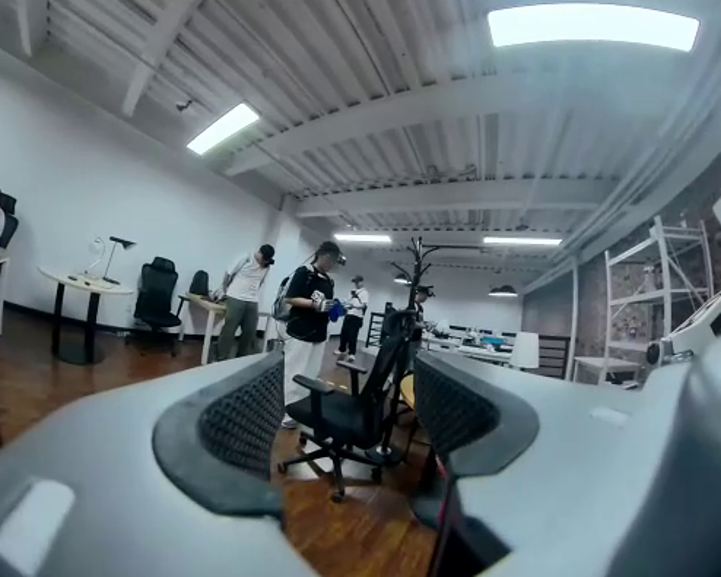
Input: Give the depth of the black office chair at <339, 411> relative to the camera. (in m)
Output: 1.22 m.
Input: Would you say the point at <475, 199> sits under 1.1 m away from the camera?
Output: Nope.
Input: Measure how far the point at <483, 152> and the point at <475, 199> are from each other. (in m)
Output: 0.65 m.
Input: Say which is more distant from the camera: the point at <483, 152> or the point at <442, 234>.
Output: The point at <442, 234>.
Input: distance from camera to the point at <162, 275> in m?
Output: 2.17 m.
Input: Give the depth of the point at <483, 228> relative to the camera. (in m)
Output: 3.98 m.
